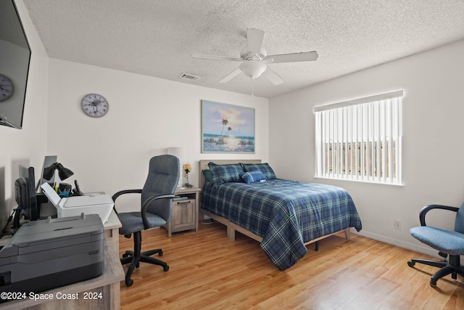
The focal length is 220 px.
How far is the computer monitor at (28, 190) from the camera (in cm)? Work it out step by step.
Edges: (22, 166), (27, 218)
Actual size ≈ 30.3 cm
Size in pixels = sqrt((27 - 22)^2 + (218 - 166)^2) = 52 px
Distance = focal length * actual size / size in pixels = 220 * 30.3 / 52 = 128.2 cm
